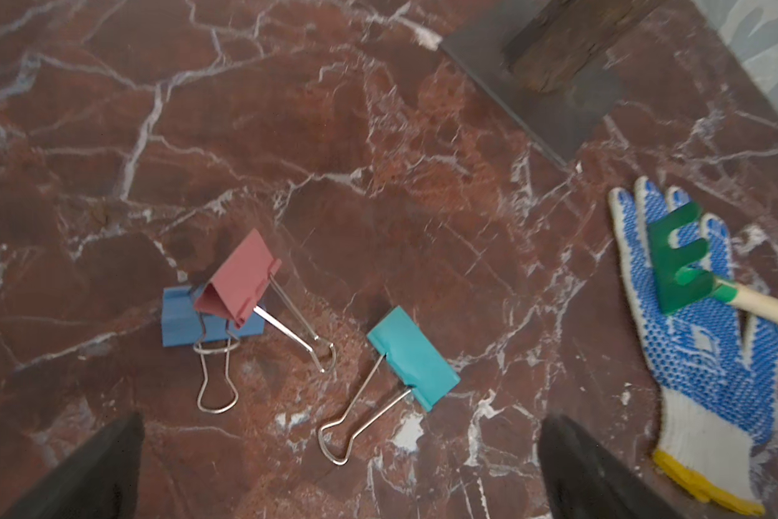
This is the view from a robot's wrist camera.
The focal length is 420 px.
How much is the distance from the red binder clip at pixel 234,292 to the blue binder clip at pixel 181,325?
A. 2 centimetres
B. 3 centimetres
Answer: B
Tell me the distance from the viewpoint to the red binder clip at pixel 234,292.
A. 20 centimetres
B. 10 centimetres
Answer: A
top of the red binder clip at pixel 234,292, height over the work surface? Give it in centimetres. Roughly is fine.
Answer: 4 centimetres
